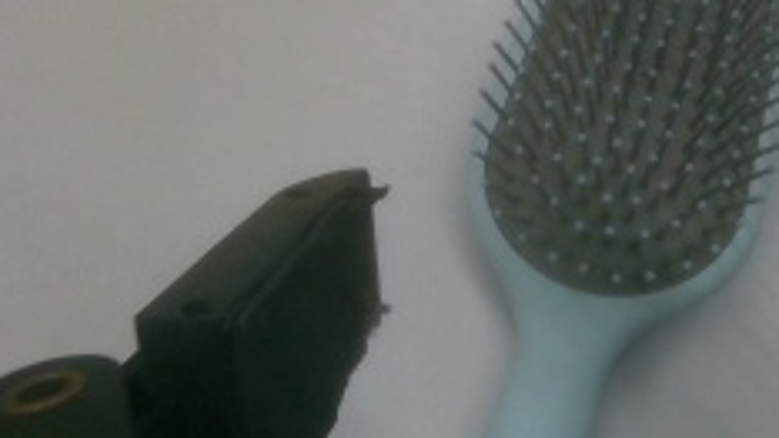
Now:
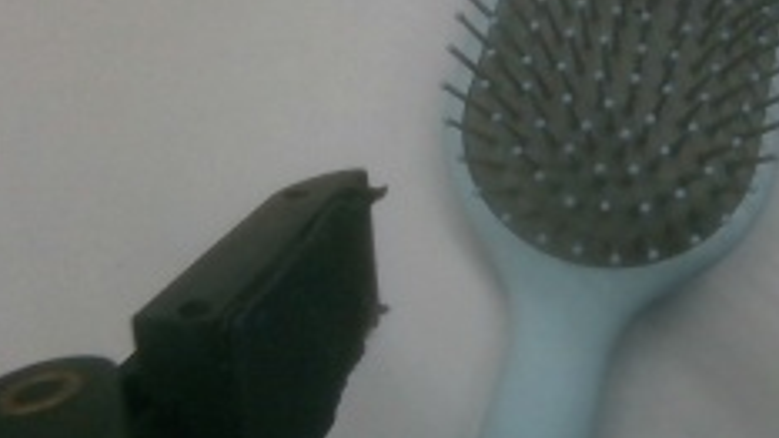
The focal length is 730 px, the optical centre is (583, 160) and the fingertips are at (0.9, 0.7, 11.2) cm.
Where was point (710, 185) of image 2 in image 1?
[702, 226]
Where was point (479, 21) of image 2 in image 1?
[507, 71]
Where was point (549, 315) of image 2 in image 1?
[552, 336]
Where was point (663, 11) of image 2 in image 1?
[668, 71]
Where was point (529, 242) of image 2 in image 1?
[538, 267]
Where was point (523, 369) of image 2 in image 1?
[524, 385]
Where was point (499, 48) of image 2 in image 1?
[524, 93]
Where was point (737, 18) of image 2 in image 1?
[730, 75]
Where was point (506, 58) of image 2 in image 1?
[528, 103]
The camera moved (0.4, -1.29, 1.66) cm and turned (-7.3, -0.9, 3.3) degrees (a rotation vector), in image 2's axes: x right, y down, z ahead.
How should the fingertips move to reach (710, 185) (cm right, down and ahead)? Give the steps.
In image 1: (702, 226)
Lens distortion: small
With the camera's turn undone = (702, 226) rotated by (7.3, 0.9, -3.3) degrees = (714, 126)
Parallax in y = 126 − 185 = -59 px
Pixels from centre = 126 − 160 = -34 px
Depth = (focal length × move down − pixels from centre × move ahead) ÷ parallax = (730 × (-1.29) − (-34) × 1.66) ÷ (-59) = (-941.7 − (-56.44)) ÷ (-59) = -885.26 ÷ (-59) = 15.0 cm
Right of the camera = (x − centre x) × depth ÷ focal length = (710 − 583) × 15.0 ÷ 730 = 2.6 cm
Down from the camera = (y − centre y) × depth ÷ focal length = (185 − 160) × 15.0 ÷ 730 = 0.5 cm
Offset = (right, down, depth) − fingertips = (2.6, 0.5, 15.0) − (0.9, 0.7, 11.2) = (1.7, -0.2, 3.8) cm
Would the fingertips close on that exact spot? no
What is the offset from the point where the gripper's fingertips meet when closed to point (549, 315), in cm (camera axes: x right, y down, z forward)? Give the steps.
In image 1: (552, 336)
Lens distortion: small
With the camera's turn undone = (552, 336) rotated by (7.3, 0.9, -3.3) degrees = (571, 241)
Parallax in y = 241 − 315 = -74 px
Pixels from centre = 241 − 160 = 81 px
Depth = (focal length × move down − pixels from centre × move ahead) ÷ parallax = (730 × (-1.29) − 81 × 1.66) ÷ (-74) = (-941.7 − 134.46) ÷ (-74) = -1076.16 ÷ (-74) = 14.5 cm
Right of the camera = (x − centre x) × depth ÷ focal length = (549 − 583) × 14.5 ÷ 730 = -0.7 cm
Down from the camera = (y − centre y) × depth ÷ focal length = (315 − 160) × 14.5 ÷ 730 = 3.1 cm
Offset = (right, down, depth) − fingertips = (-0.7, 3.1, 14.5) − (0.9, 0.7, 11.2) = (-1.6, 2.4, 3.3) cm
Would the fingertips close on that exact spot? no
